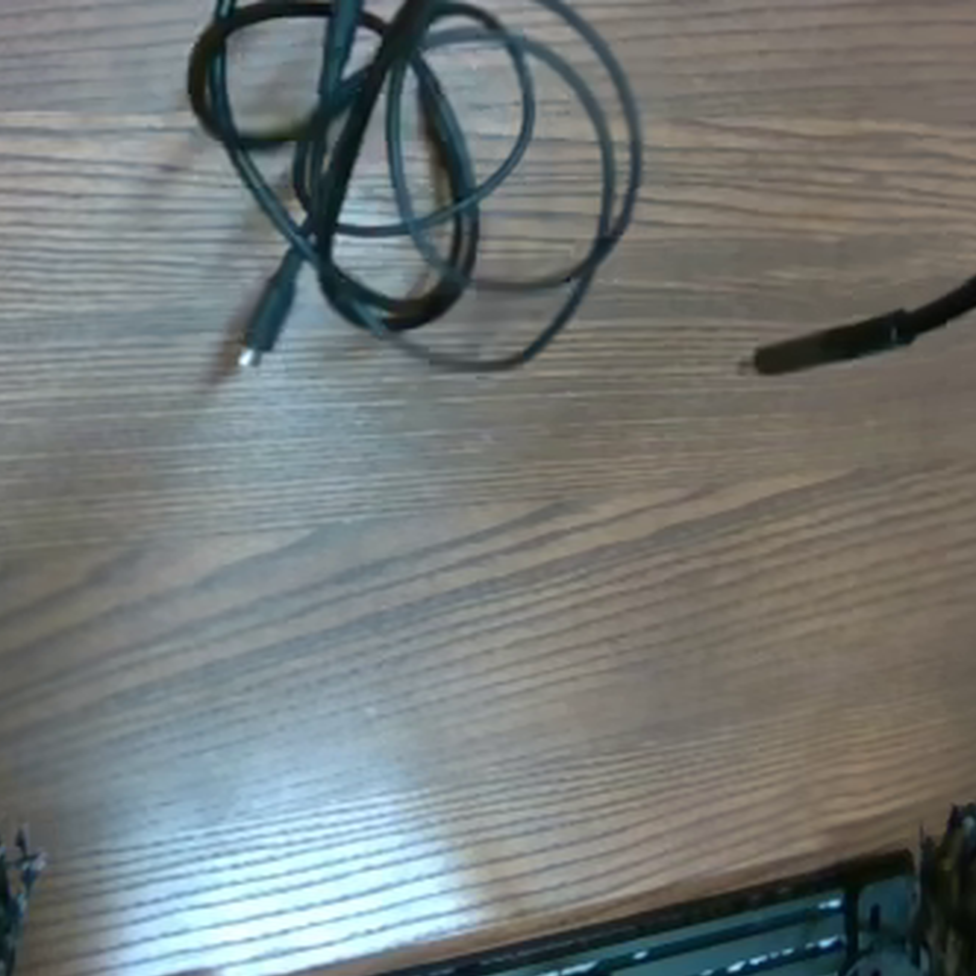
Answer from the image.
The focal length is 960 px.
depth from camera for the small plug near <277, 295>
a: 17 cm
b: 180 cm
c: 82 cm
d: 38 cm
d
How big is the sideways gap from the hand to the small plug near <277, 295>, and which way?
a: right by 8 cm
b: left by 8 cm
b
